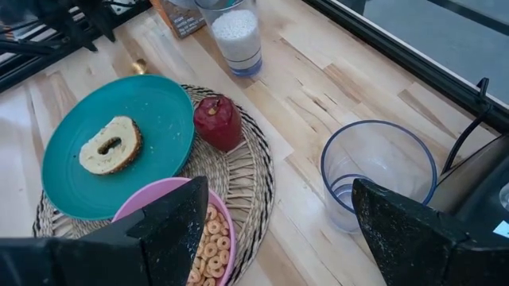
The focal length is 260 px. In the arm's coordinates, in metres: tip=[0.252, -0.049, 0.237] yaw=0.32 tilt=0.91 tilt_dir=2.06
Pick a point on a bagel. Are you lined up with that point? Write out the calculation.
Bagel: pixel (110, 150)
Going straight down, the gripper lands at: (309, 257)
Offset right in the image: about -0.287 m
Offset up in the image: about 0.154 m
Image right, in the arm's axes = (cos(yaw), sin(yaw)) = (cos(0.32), sin(0.32)) = (0.949, 0.315)
Image up, in the arm's axes = (-sin(yaw), cos(yaw)) = (-0.315, 0.949)
Move = offset right * image right + offset up * image up = -0.287 * (0.949, 0.315) + 0.154 * (-0.315, 0.949) = (-0.321, 0.056) m
New position = tip + move = (0.252, -0.049) + (-0.321, 0.056) = (-0.069, 0.007) m
Length of the move = sqrt((-0.321)^2 + 0.056^2) = 0.326 m
Lined up (within 0.02 m)? 0.326 >= 0.02, so no
